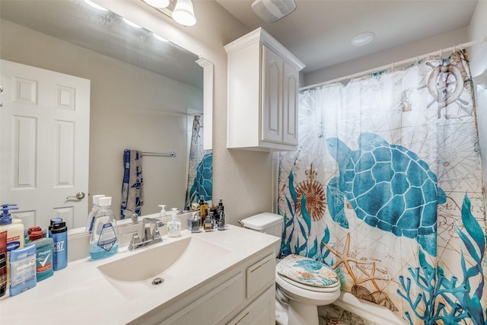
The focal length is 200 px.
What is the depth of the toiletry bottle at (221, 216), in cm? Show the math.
Edge pixels: (221, 199), (220, 230)
Real size ≈ 19.2 cm
Apparent size = √((221 - 220)² + (230 - 199)²) = 31 px
Distance = focal length × real size / apparent size = 200 × 19.2 / 31 = 123.9 cm
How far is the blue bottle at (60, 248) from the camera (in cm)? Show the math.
Edge pixels: (61, 218), (61, 269)
Real size ≈ 18.2 cm
Apparent size = 269 - 218 = 51 px
Distance = focal length × real size / apparent size = 200 × 18.2 / 51 = 71.4 cm
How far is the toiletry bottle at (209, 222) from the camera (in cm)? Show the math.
Edge pixels: (210, 210), (209, 231)
Real size ≈ 12.5 cm
Apparent size = √((210 - 209)² + (231 - 210)²) = 21 px
Distance = focal length × real size / apparent size = 200 × 12.5 / 21 = 119.0 cm
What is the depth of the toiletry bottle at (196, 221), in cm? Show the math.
Edge pixels: (195, 213), (195, 233)
Real size ≈ 11.5 cm
Apparent size = 233 - 213 = 20 px
Distance = focal length × real size / apparent size = 200 × 11.5 / 20 = 115.0 cm
